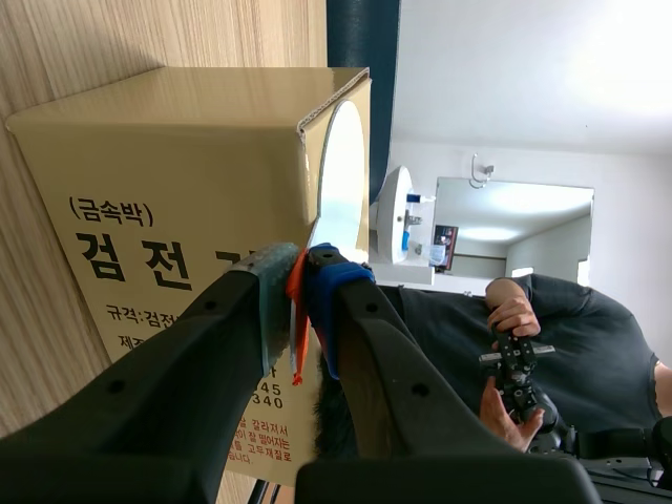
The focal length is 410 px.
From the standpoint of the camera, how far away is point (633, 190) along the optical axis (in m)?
2.283

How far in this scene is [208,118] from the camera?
117 mm

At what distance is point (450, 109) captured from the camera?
2.158m

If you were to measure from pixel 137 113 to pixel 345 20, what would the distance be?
44.9 centimetres

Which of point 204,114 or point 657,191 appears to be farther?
point 657,191

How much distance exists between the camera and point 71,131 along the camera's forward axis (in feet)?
0.400

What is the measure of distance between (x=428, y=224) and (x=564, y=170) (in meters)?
0.840

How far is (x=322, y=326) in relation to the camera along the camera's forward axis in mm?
100

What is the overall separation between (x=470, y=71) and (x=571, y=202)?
1.170 metres

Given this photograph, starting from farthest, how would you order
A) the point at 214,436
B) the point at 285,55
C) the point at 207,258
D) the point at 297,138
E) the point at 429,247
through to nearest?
1. the point at 429,247
2. the point at 285,55
3. the point at 207,258
4. the point at 297,138
5. the point at 214,436

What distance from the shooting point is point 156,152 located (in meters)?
0.119

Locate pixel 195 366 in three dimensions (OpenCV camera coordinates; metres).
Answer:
(-0.025, 0.020, 0.071)

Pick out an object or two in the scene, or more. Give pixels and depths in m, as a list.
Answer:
- disc (342, 179): 0.141 m

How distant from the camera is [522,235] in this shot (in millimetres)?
2983

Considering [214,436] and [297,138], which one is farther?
[297,138]

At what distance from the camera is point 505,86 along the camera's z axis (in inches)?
73.74

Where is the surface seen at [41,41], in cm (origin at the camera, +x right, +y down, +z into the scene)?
(-10.3, -7.1, 13.8)

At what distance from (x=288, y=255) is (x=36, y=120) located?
92 millimetres
